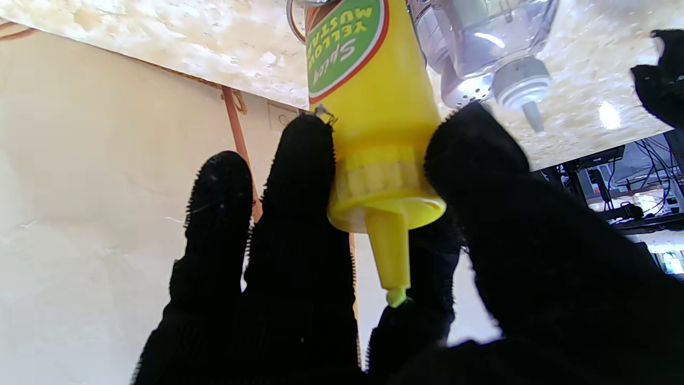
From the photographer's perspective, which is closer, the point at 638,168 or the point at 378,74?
the point at 378,74

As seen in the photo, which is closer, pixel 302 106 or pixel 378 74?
pixel 378 74

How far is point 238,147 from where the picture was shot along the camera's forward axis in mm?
300

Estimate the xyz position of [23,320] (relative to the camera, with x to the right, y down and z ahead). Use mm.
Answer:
(-168, 70, 156)

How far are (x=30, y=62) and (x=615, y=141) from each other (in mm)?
863

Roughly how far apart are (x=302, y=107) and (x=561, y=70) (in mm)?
303

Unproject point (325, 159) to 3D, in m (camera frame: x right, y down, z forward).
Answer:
(-0.002, -0.009, 0.084)

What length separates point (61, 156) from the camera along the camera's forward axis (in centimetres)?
19.4

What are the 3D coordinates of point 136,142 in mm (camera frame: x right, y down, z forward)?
(-155, -39, 232)

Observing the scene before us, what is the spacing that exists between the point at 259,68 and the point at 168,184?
13.9 cm

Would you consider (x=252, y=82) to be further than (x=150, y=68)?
Yes

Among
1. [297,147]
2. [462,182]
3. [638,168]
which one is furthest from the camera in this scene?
[638,168]

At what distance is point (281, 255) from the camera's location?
77mm

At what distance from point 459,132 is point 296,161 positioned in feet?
0.140

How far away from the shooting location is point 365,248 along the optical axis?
35.6 cm

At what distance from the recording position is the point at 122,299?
0.189 meters

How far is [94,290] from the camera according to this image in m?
0.181

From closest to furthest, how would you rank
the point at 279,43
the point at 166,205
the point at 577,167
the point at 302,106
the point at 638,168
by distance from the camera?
the point at 166,205
the point at 279,43
the point at 302,106
the point at 577,167
the point at 638,168

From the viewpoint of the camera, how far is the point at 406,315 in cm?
10.0

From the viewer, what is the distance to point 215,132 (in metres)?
0.287

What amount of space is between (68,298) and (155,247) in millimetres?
56

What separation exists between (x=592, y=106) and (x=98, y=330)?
61.6cm

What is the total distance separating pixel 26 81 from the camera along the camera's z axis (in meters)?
0.197
